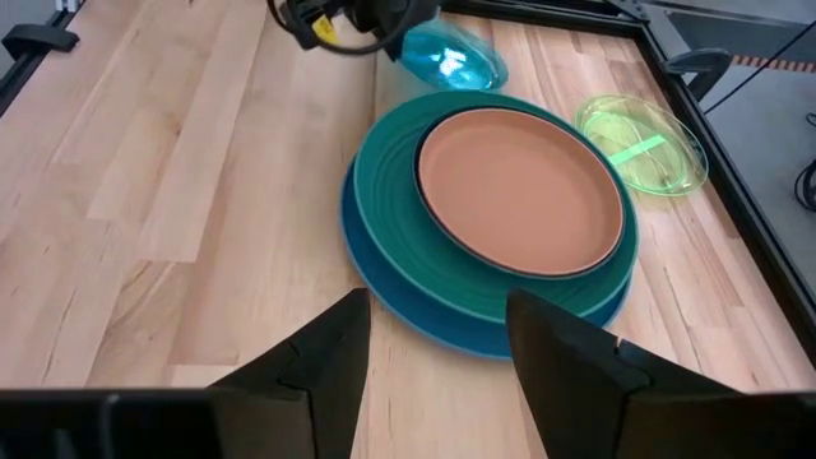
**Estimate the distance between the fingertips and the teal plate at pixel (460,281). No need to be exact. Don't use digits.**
twenty centimetres

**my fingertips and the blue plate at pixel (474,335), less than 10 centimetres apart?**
nope

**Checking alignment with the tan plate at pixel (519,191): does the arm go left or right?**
right

